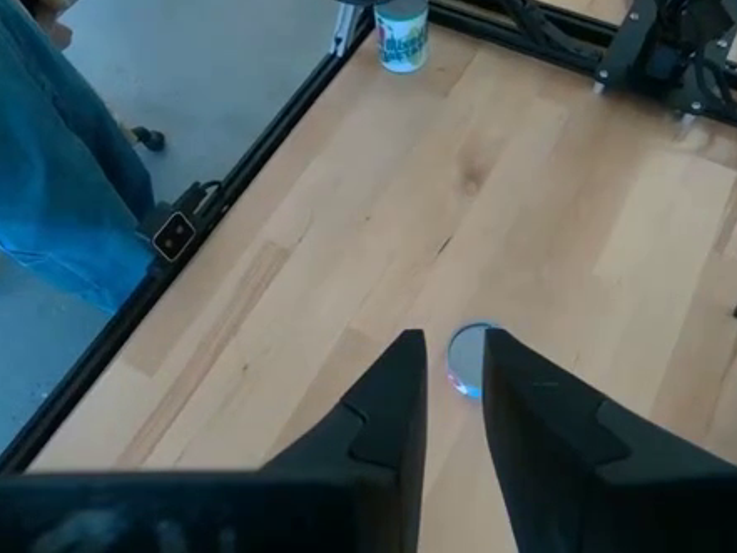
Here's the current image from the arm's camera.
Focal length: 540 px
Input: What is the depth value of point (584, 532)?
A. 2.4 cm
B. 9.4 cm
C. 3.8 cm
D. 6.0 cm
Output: D
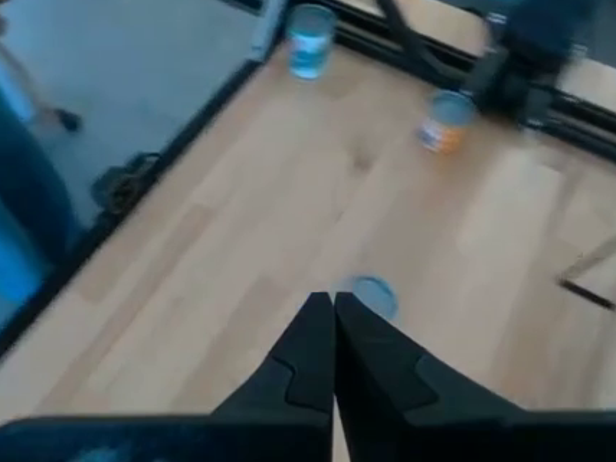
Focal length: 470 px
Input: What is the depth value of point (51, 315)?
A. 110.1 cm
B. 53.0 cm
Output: B
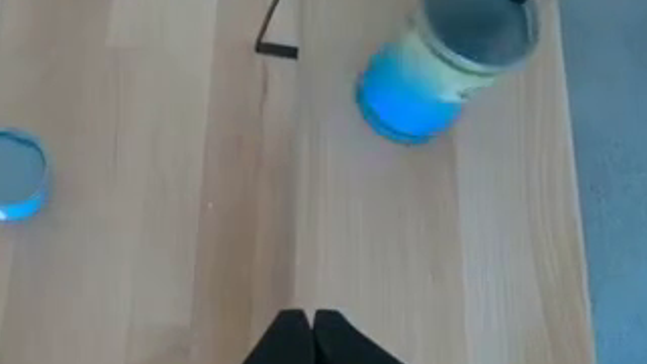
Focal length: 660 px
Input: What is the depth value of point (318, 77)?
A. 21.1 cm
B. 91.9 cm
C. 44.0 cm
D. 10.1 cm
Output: C
